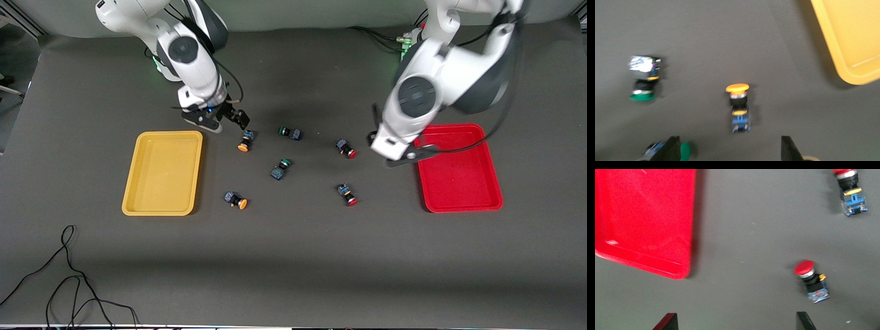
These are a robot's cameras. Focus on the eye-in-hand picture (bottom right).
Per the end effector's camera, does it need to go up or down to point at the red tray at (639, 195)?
Nudge it up.

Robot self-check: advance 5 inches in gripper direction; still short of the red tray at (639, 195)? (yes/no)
Yes

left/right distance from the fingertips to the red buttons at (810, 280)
Roughly 4.7 inches to the right for the red buttons at (810, 280).

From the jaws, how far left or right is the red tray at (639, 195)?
8.9 inches to the left, roughly.

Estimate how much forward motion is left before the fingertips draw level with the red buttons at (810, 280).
About 8.1 inches along the axis.

